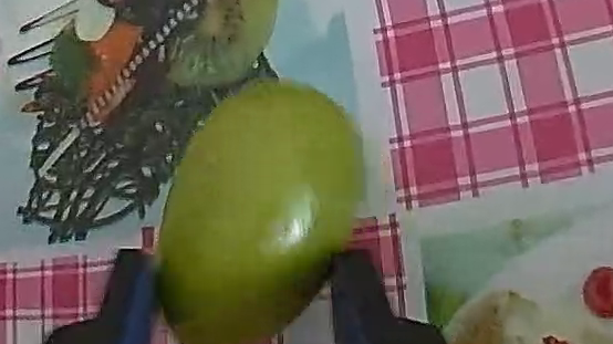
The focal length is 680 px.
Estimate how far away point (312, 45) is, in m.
0.161
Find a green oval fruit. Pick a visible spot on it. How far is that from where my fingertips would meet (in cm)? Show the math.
Where the fingertips would meet: at (240, 281), depth ≈ 12.9 cm
Green oval fruit: at (259, 217), depth ≈ 11.4 cm
Forward = object depth - fingertip depth = 11.4 - 12.9 = -1.5 cm
Right of the fingertips ≈ 0.3 cm
Down from the fingertips ≈ -1.6 cm
Total distance = sqrt(forward^2 + right^2 + down^2) = sqrt((-1.5)^2 + 0.3^2 + (-1.6)^2) = 2.2 cm
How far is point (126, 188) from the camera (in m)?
0.170
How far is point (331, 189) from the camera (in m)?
0.119
